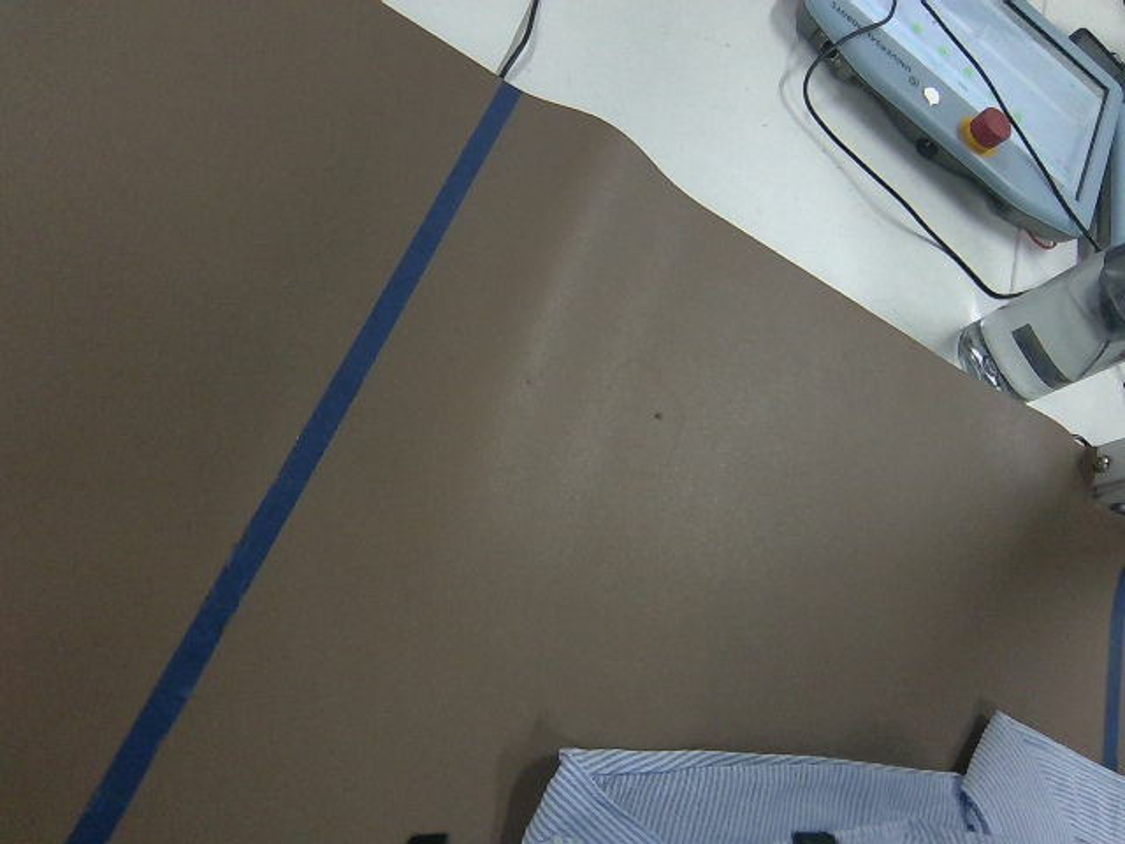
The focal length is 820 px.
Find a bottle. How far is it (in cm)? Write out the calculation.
Position in the image: (1057, 334)
Edge pixels: (1033, 290), (1083, 377)
Apparent span = sqrt((1083 - 1033)**2 + (377 - 290)**2) = 100 px
Real span ~ 6.6 cm
Depth = focal length * real span / apparent span = 820 * 6.6 / 100 = 54.1 cm
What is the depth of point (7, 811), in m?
0.226
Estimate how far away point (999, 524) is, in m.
0.413
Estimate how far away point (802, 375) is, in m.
0.392
